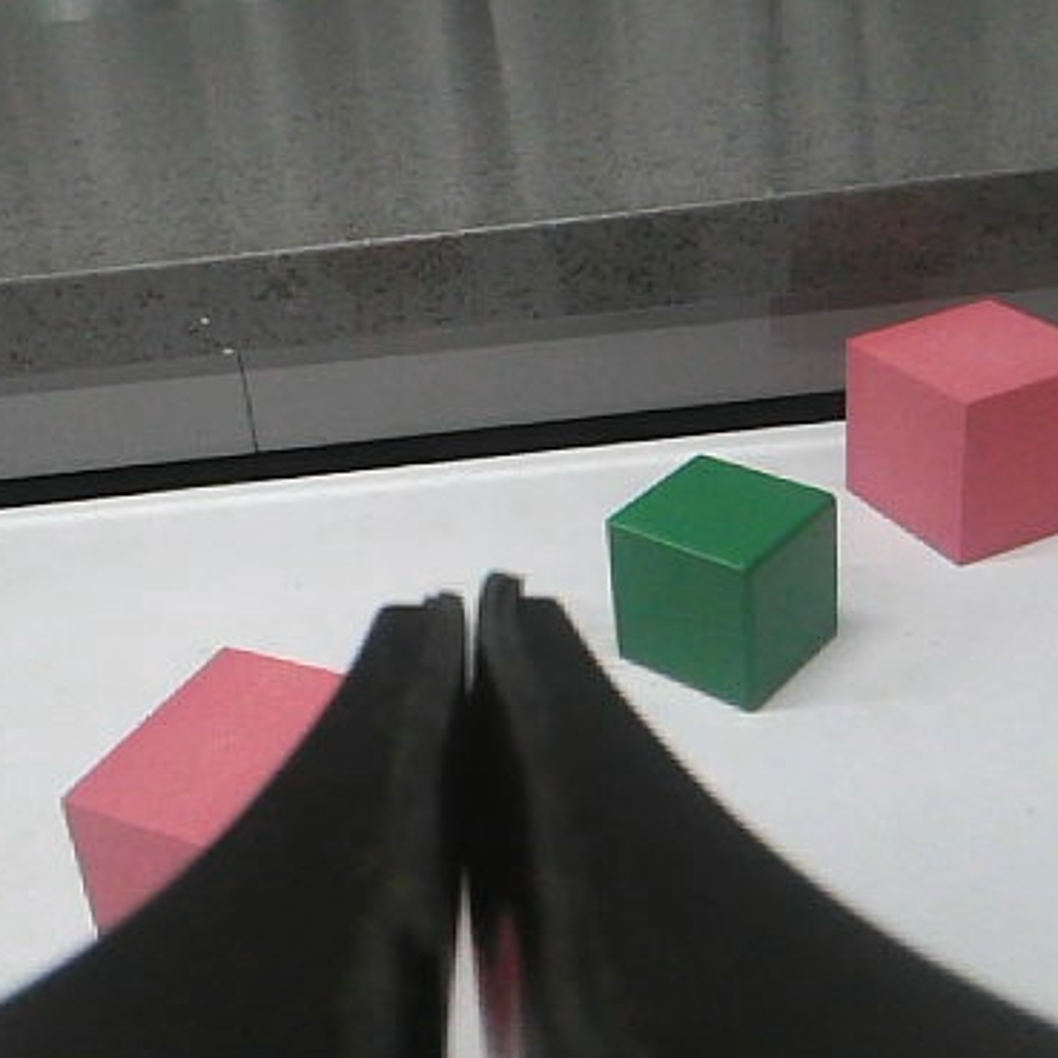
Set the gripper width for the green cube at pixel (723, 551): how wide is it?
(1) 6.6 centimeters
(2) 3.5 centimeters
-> 1
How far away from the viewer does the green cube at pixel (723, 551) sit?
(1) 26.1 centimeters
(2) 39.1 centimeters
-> 2
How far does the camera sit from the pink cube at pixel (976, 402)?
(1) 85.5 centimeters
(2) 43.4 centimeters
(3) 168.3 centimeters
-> 2
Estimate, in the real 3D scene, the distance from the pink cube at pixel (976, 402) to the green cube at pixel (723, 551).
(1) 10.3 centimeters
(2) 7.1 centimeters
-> 1
